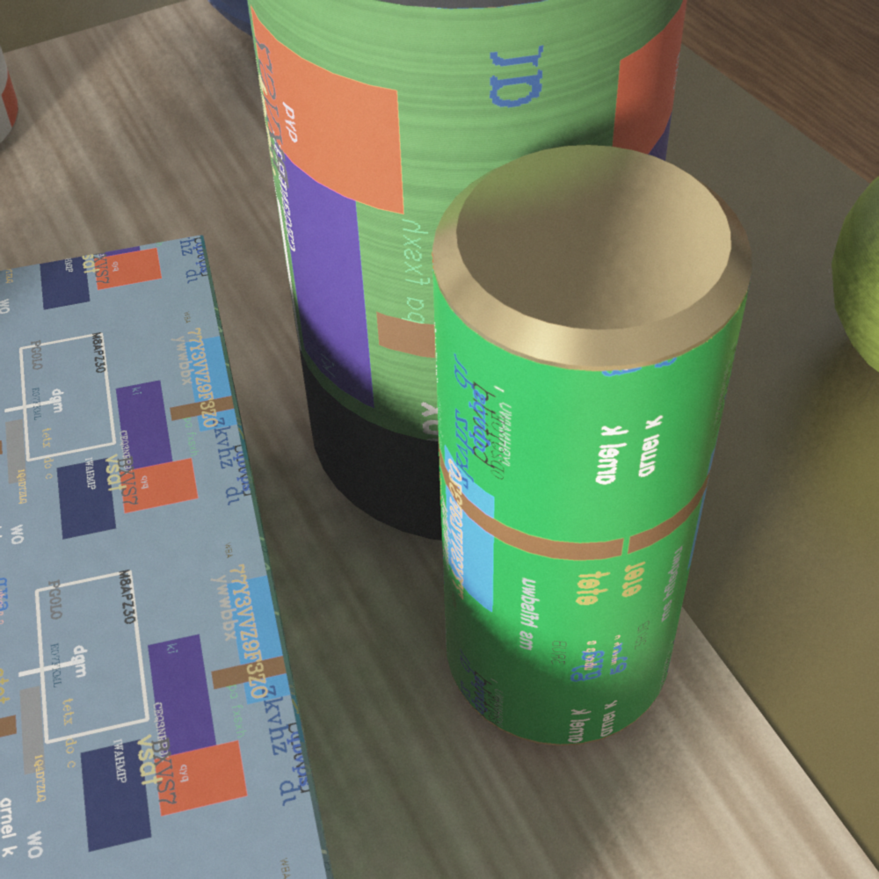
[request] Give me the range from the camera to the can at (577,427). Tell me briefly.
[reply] Roughly 222 millimetres from the viewpoint.
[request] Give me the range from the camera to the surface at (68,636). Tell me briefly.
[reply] Roughly 249 millimetres from the viewpoint.
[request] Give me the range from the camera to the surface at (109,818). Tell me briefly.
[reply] Roughly 226 millimetres from the viewpoint.
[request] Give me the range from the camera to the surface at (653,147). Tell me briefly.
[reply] Roughly 278 millimetres from the viewpoint.
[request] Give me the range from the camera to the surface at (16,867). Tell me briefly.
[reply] Roughly 221 millimetres from the viewpoint.
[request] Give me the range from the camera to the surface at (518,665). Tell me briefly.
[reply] Roughly 285 millimetres from the viewpoint.
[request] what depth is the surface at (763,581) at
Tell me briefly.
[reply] Close to 340 millimetres.
